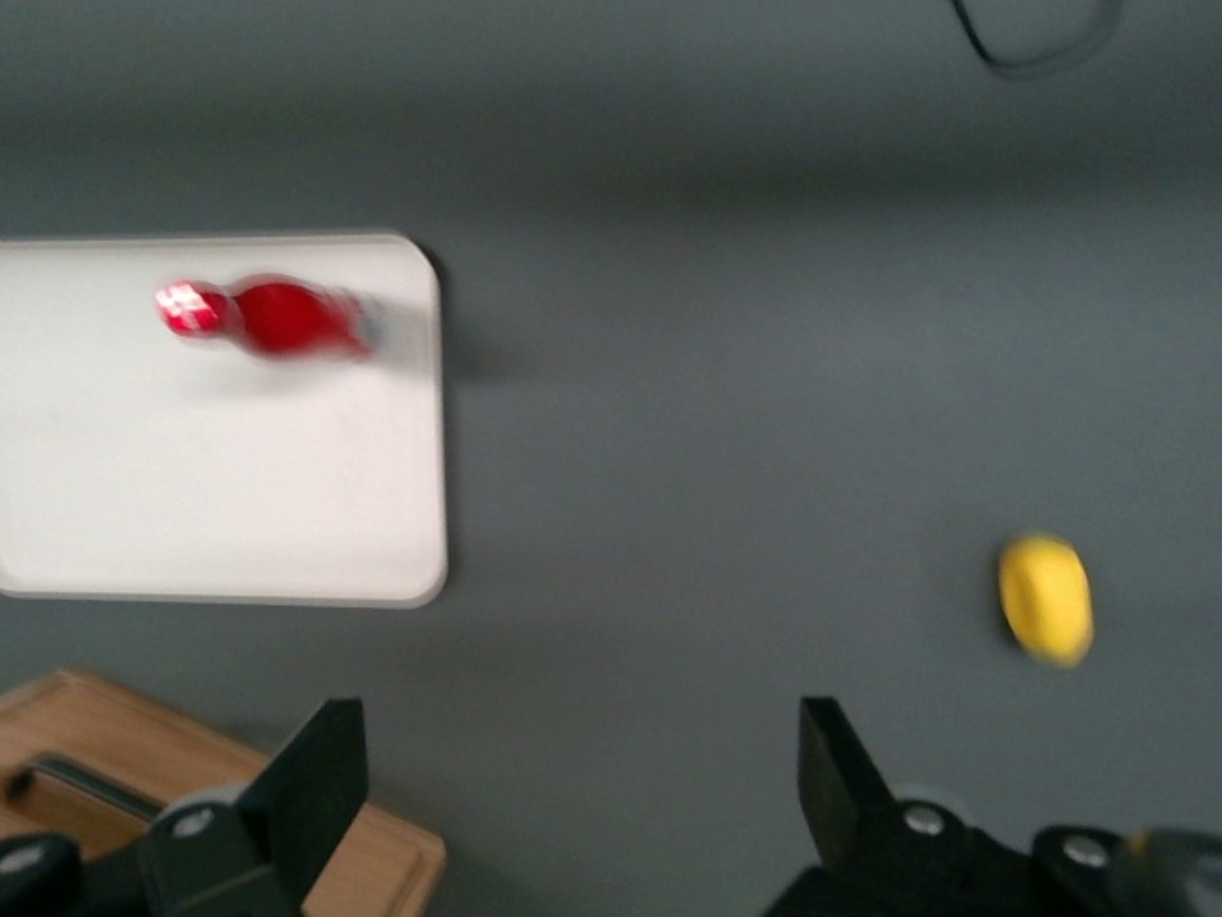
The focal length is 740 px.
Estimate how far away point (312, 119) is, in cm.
51.4
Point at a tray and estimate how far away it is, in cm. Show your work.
Position in the image: (230, 495)
Edge pixels: (224, 239), (224, 600)
Apparent span = 600 - 239 = 361 px
Actual span ≈ 27.0 cm
Distance = focal length · actual span / apparent span = 740 · 27.0 / 361 = 55.3 cm
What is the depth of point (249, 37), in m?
0.509
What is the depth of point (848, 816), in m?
0.103
